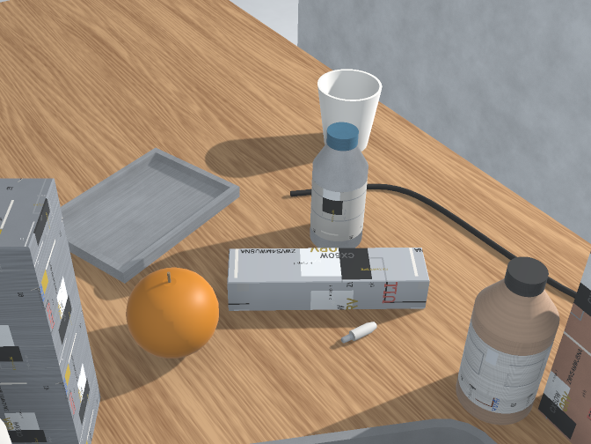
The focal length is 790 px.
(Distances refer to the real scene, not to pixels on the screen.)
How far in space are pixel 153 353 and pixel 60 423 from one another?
11.5cm

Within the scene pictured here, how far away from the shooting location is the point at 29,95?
1.032 m

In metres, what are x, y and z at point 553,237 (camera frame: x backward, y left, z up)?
(-0.829, -0.273, -0.016)

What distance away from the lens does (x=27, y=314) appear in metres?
0.498

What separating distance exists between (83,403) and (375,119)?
1.813ft

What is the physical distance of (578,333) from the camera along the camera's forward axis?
580mm

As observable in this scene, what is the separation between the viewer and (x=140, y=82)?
1065 millimetres

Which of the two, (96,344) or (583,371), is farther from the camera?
(96,344)

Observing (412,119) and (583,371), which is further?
(412,119)

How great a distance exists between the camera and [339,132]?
2.432ft

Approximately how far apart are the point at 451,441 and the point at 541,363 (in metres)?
0.103

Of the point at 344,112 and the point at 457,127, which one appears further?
the point at 457,127

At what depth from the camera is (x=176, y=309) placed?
0.647 m

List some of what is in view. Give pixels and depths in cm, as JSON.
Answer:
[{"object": "plug", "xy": [360, 332], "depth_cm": 70.7}, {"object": "bottle", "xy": [507, 344], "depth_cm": 58.5}, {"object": "cup", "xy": [349, 109], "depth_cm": 89.2}, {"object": "box", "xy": [326, 278], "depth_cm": 72.0}]

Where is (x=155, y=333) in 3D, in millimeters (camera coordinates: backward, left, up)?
(-649, 114, -90)

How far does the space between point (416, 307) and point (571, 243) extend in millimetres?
201

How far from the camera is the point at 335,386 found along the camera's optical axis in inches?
26.40

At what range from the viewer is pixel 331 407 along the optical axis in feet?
2.143
